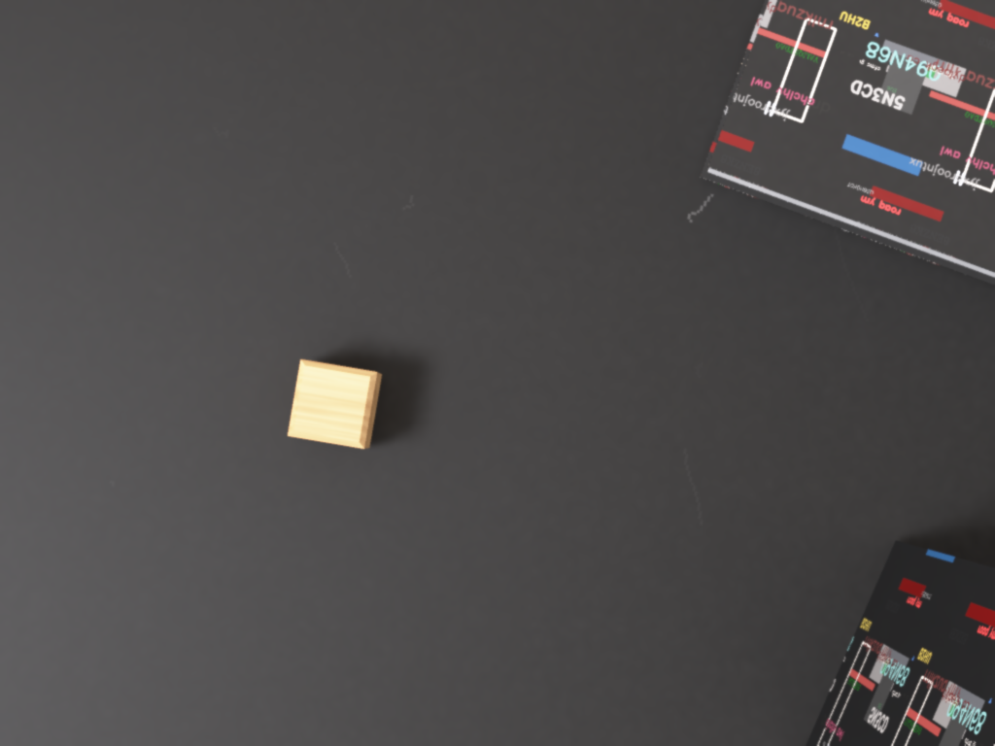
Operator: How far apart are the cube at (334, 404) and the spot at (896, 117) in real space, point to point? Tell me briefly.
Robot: Estimated: 0.16 m.
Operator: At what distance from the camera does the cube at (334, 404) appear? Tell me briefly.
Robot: Approximately 0.42 m.
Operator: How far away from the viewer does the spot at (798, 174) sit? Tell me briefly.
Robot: Close to 0.43 m.
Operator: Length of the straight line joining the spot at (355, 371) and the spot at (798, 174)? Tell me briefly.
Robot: Around 0.13 m.
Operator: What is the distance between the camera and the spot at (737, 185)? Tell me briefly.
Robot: Depth: 0.45 m.
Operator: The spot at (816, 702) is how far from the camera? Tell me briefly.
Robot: Close to 0.44 m.
